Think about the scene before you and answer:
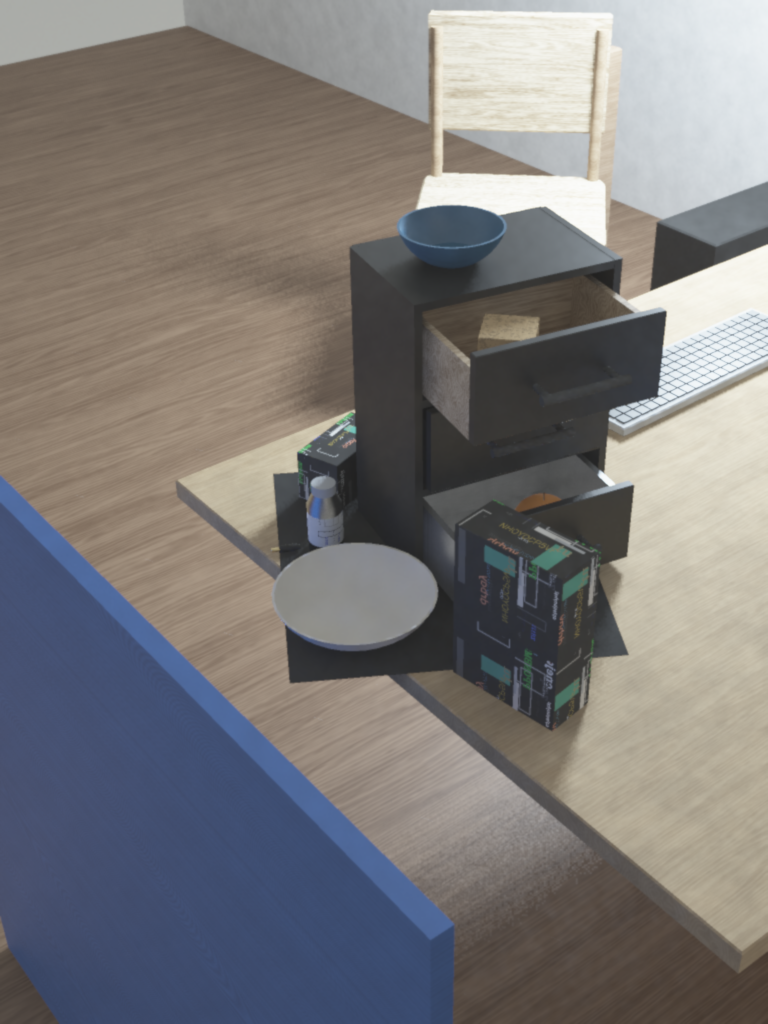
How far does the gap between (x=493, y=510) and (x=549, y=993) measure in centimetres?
91.5

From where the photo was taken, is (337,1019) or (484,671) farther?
(484,671)

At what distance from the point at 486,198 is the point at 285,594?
191.3 cm

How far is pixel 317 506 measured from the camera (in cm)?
173.4

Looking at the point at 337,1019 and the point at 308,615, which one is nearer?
the point at 337,1019

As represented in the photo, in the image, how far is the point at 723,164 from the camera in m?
4.109

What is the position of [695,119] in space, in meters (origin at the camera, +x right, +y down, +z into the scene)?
(0.910, -1.146, 4.131)

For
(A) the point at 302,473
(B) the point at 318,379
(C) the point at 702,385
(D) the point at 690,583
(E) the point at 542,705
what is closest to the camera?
(E) the point at 542,705

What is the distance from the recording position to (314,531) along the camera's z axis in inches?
69.08

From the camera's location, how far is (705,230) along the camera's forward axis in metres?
3.360

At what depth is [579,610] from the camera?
144.2 centimetres

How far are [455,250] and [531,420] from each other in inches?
8.08

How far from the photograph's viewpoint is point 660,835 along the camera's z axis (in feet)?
4.542

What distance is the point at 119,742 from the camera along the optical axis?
1293mm

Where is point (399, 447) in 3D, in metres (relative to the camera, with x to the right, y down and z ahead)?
(0.018, -0.076, 1.662)

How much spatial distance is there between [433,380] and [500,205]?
1852mm

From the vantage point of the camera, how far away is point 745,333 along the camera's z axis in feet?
7.257
